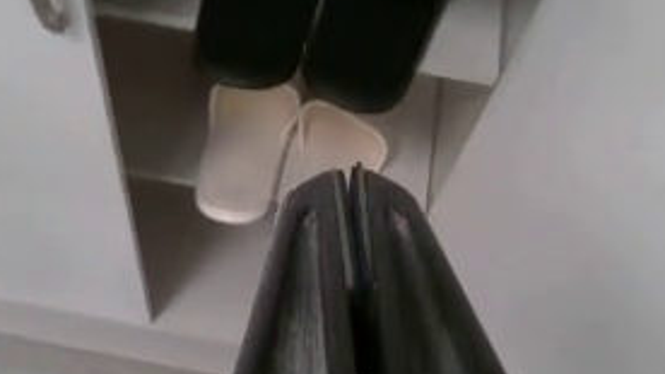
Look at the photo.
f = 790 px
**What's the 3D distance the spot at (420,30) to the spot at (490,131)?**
Roughly 3.8 in

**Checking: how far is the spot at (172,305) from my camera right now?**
Roughly 37.0 in

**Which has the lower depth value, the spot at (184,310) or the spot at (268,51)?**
The spot at (268,51)

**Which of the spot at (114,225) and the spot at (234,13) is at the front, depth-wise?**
The spot at (234,13)

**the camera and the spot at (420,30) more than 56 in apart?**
No

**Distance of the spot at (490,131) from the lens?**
Roughly 20.5 in

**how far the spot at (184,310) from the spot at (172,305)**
Roughly 0.6 in

